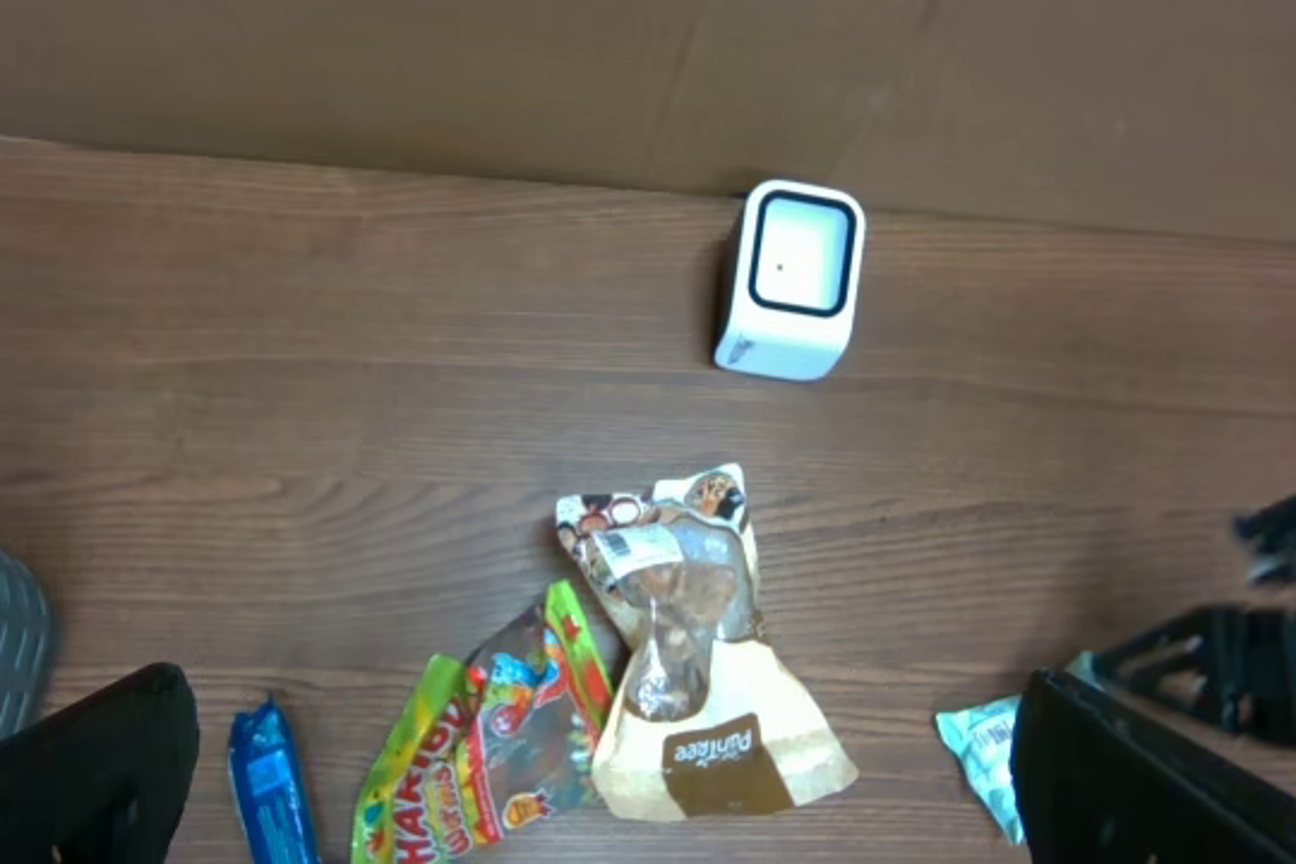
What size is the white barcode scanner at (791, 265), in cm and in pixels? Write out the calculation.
Actual span ≈ 13.7 cm
Edge pixels: (776, 375), (803, 185)
Apparent span = sqrt((803 - 776)^2 + (375 - 185)^2) = 192 px
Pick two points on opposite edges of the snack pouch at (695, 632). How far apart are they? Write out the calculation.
Actual span ≈ 21.0 cm
Edge pixels: (665, 480), (732, 812)
Apparent span = sqrt((732 - 665)^2 + (812 - 480)^2) = 339 px
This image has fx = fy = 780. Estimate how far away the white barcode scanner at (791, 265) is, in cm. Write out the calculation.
Depth = focal length * actual span / apparent span = 780 * 13.7 / 192 = 55.7 cm
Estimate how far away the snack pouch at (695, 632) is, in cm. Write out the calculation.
Depth = focal length * actual span / apparent span = 780 * 21.0 / 339 = 48.3 cm
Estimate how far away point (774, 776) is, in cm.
46.6
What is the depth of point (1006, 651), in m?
0.559
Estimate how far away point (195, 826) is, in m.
0.085
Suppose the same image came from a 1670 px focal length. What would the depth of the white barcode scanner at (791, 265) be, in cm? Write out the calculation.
Depth = focal length * actual span / apparent span = 1670 * 13.7 / 192 = 119.2 cm
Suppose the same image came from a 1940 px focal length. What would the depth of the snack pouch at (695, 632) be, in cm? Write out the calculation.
Depth = focal length * actual span / apparent span = 1940 * 21.0 / 339 = 120.2 cm
